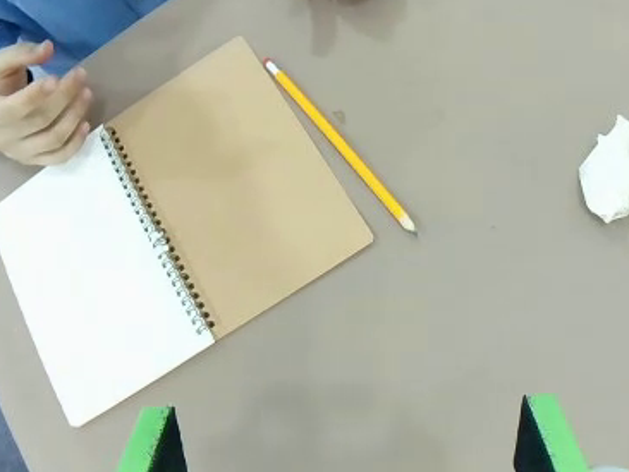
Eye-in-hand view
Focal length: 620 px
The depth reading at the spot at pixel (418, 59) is 18 inches.
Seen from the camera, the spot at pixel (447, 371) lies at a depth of 16 inches.
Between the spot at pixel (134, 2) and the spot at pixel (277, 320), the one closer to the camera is the spot at pixel (277, 320).
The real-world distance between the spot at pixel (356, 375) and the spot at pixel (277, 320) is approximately 3 inches.
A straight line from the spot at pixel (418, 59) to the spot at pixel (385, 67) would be 1 inch long.
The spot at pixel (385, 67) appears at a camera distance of 18 inches.
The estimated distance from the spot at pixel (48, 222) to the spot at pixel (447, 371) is 14 inches.
